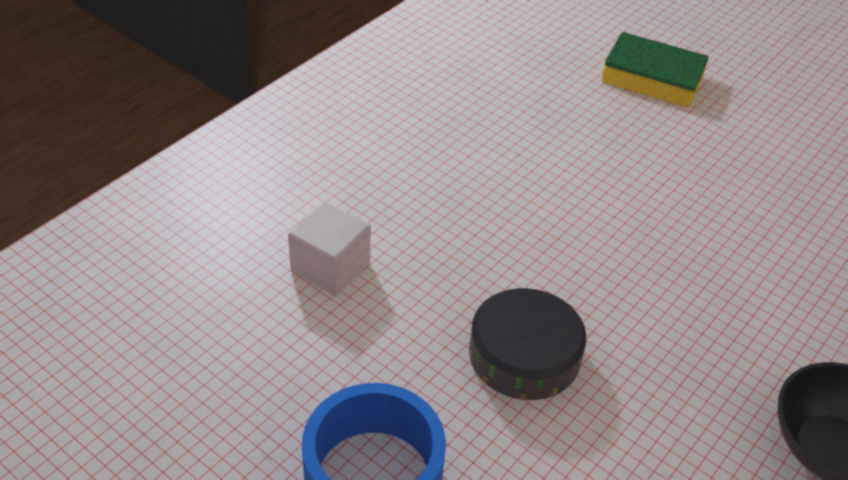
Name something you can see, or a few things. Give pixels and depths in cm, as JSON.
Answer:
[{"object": "cube", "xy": [330, 248], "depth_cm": 75.6}, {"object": "sponge", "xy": [654, 69], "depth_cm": 97.1}]

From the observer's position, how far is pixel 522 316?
732mm

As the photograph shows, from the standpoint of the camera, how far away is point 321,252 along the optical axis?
755 mm

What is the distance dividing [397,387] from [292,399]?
9.2 centimetres

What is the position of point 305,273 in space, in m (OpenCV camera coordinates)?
(-0.094, 0.027, 0.786)

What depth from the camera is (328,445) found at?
0.677 m

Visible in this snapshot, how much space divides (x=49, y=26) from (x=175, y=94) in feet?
1.311

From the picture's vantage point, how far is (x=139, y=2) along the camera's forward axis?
6.921 ft

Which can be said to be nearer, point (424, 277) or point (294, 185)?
point (424, 277)

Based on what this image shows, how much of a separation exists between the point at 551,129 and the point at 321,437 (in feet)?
1.364

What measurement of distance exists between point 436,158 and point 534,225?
0.387 ft

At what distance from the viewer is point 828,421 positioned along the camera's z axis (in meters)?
0.717

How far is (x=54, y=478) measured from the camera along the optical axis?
0.661m

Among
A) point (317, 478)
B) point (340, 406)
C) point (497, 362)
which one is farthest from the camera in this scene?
point (497, 362)

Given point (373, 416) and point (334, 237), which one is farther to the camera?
point (334, 237)

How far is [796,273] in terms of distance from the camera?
0.824 meters

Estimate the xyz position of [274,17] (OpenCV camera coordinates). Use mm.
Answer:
(-350, -521, 2312)

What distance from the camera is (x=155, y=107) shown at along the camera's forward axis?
2.061 m
